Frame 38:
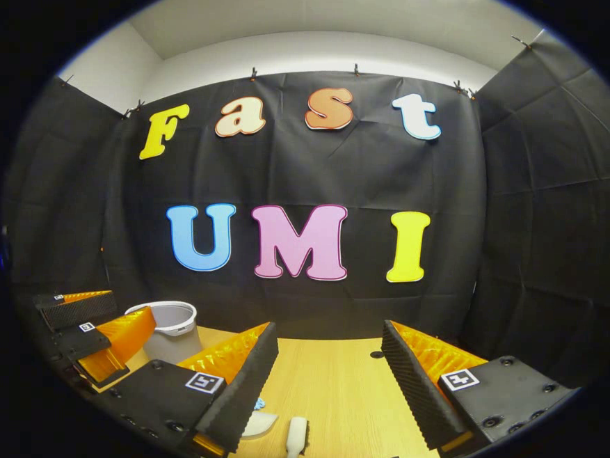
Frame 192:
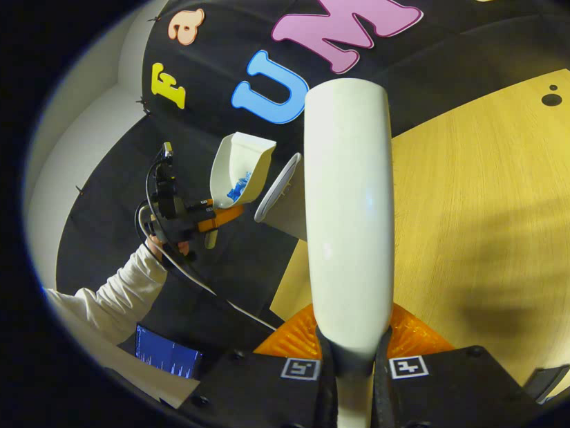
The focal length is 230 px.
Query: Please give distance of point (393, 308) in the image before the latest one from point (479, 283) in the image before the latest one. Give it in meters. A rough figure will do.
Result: 0.36 metres
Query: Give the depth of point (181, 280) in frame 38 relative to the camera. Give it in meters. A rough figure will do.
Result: 0.82 metres
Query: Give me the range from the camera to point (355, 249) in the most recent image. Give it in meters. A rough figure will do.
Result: 0.08 metres
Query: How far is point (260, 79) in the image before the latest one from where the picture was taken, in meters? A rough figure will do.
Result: 0.76 metres
